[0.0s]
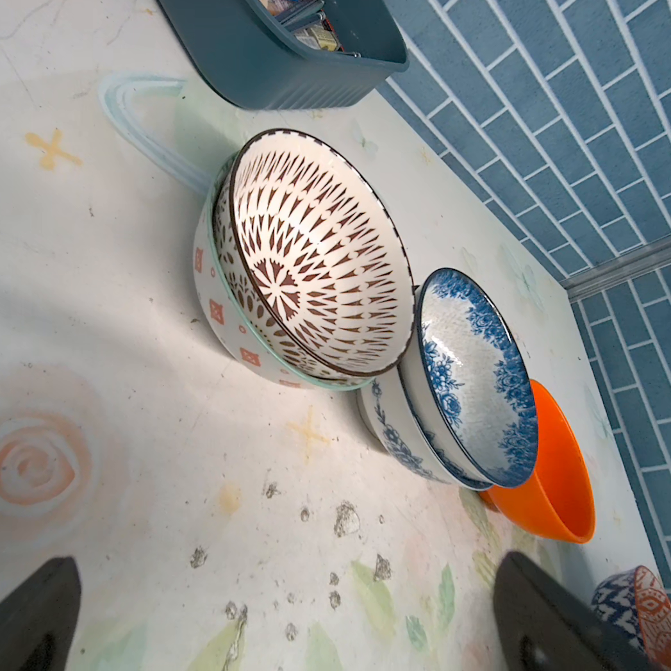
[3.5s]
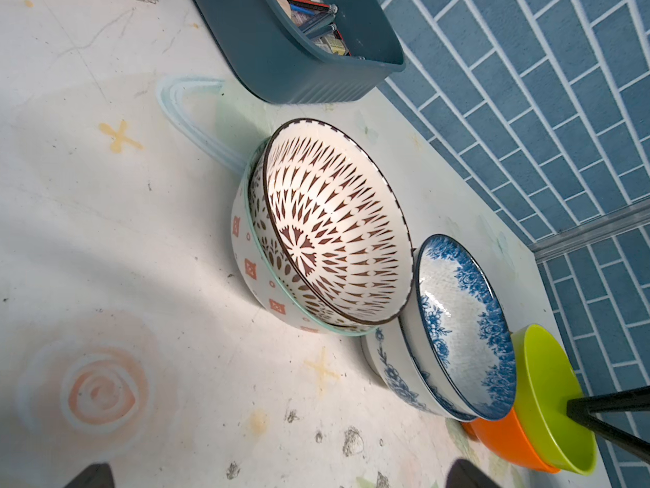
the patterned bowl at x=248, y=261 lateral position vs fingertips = Left: 1.5 cm
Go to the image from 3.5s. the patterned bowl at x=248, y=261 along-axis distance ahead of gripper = 9.5 cm
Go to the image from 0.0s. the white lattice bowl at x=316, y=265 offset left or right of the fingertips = Right: 1.9 cm
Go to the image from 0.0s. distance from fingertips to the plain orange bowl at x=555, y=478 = 32.3 cm
